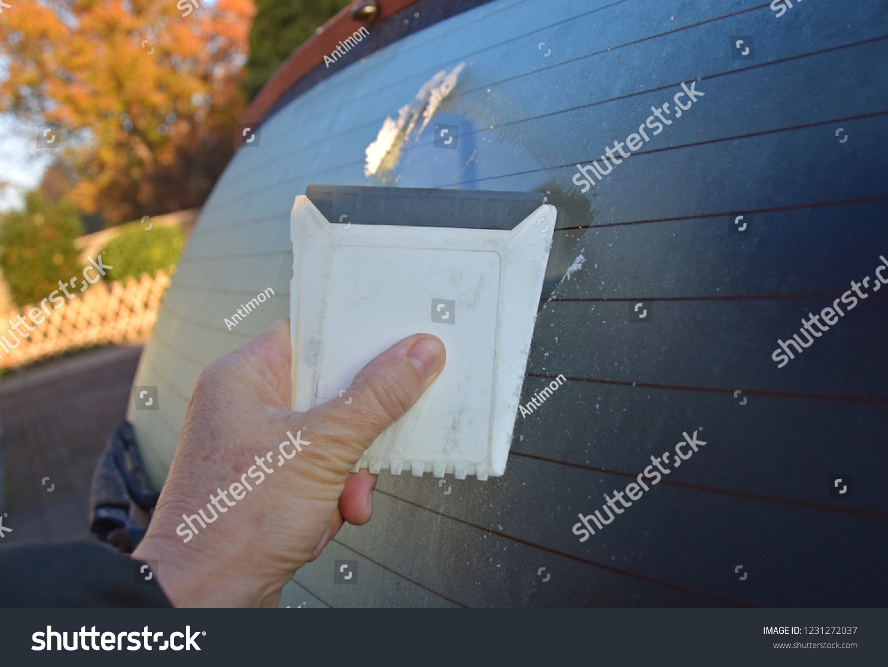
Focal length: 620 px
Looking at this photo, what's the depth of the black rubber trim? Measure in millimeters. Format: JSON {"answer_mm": 254}
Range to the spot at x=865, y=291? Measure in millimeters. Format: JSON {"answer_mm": 198}
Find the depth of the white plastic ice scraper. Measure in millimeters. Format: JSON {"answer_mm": 244}
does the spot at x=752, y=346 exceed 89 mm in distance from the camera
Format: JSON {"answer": true}
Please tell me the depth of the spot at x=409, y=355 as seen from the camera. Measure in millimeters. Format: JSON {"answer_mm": 234}
